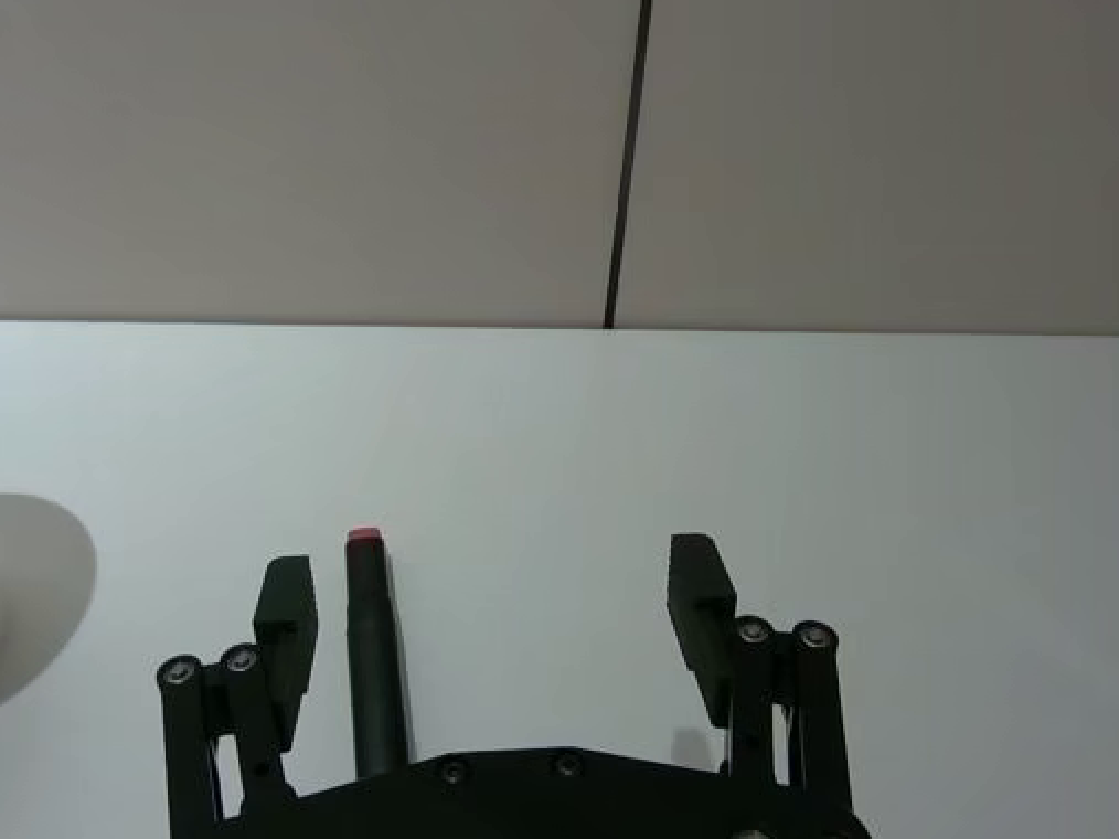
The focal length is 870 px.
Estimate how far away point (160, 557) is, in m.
0.31
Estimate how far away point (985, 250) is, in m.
0.36
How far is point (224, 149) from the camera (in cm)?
34.5
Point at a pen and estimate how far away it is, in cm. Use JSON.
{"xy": [371, 661], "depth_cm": 26.7}
